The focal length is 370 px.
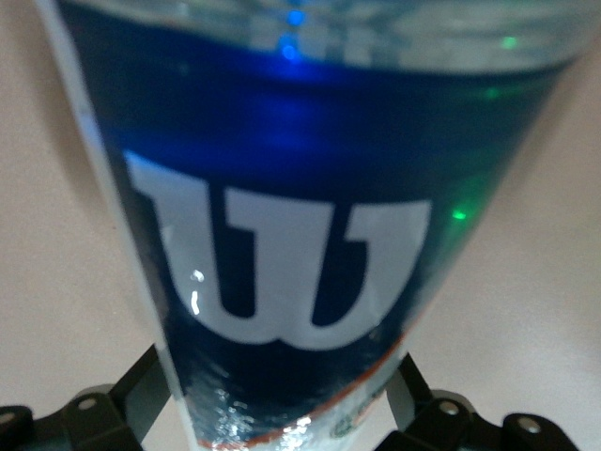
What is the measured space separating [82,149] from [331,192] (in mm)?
78

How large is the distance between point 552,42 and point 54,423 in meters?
0.173

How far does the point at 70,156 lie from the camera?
0.114 metres

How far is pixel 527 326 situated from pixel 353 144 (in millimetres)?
164

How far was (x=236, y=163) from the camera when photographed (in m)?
0.107

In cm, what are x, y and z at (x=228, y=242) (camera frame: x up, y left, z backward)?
(-0.4, 2.4, -11.6)

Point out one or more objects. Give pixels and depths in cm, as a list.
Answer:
- blue tube can [282,255]: 11.8 cm

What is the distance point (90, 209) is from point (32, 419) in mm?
66

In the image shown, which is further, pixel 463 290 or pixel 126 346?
pixel 126 346

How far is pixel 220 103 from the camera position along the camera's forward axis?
99mm

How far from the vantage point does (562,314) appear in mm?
194

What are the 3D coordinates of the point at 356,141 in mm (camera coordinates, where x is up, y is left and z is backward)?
(26, -16, -108)

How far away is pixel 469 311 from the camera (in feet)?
0.615

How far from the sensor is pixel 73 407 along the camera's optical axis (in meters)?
0.102

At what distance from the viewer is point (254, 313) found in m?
0.126

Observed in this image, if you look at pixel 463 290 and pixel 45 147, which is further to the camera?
pixel 463 290

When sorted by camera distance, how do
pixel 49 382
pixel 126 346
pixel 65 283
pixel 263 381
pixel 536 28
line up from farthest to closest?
pixel 49 382 → pixel 126 346 → pixel 65 283 → pixel 263 381 → pixel 536 28

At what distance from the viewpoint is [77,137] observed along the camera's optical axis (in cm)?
10.9
